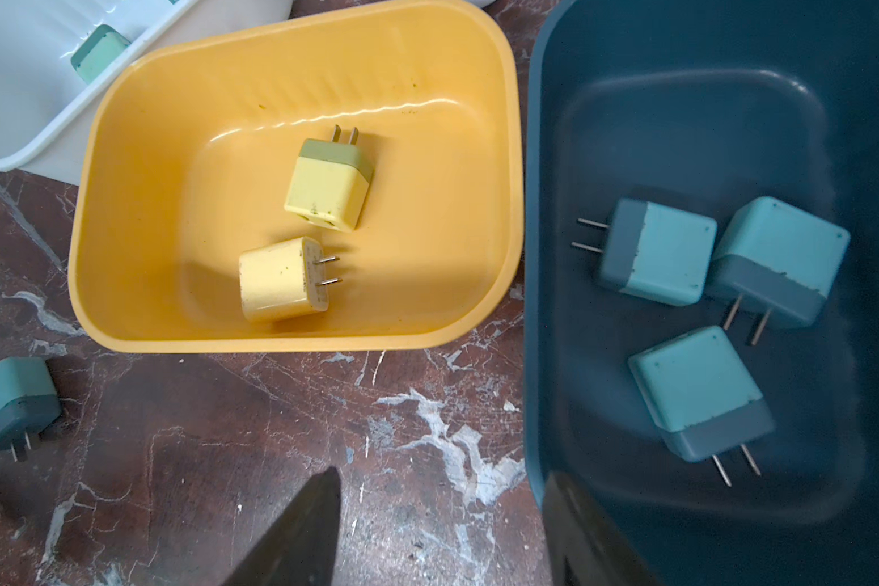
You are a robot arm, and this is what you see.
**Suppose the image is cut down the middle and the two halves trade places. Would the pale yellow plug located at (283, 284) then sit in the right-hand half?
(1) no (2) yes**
2

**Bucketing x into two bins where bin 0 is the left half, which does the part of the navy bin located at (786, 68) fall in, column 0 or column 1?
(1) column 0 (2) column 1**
2

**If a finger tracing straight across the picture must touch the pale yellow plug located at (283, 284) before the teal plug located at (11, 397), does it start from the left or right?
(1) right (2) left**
1

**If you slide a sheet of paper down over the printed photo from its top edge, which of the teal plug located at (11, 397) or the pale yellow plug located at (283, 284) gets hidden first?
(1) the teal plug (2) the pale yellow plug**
2

